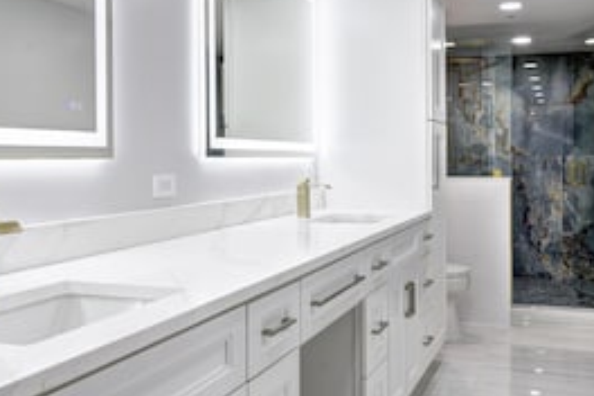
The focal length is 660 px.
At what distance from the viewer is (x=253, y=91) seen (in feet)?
9.72

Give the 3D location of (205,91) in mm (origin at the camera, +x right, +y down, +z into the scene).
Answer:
(-344, -418, 2557)

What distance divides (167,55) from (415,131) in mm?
1601

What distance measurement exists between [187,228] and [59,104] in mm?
722

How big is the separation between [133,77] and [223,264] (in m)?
0.77

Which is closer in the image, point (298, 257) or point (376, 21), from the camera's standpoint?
point (298, 257)

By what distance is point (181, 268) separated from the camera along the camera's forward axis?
1667 mm

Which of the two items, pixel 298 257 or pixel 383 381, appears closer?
pixel 298 257

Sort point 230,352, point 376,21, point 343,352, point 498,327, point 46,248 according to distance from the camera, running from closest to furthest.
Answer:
point 230,352 → point 46,248 → point 343,352 → point 376,21 → point 498,327

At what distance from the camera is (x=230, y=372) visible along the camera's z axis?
4.55 feet

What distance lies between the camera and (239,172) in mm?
2839

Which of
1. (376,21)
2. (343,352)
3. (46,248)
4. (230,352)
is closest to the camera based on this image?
(230,352)

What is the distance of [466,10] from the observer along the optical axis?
4311mm

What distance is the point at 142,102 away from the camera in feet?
7.19

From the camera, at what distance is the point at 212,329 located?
1.30 metres

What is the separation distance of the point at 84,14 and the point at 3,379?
1.32 m

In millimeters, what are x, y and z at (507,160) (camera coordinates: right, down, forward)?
(1568, -284, 4816)

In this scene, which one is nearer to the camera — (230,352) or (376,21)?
(230,352)

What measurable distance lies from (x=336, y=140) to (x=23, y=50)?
7.07 feet

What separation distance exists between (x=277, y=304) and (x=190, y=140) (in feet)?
3.43

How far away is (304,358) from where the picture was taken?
2.55m

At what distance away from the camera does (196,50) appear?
249 centimetres

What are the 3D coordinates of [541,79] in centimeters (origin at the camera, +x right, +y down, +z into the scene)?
(187, -91, 490)
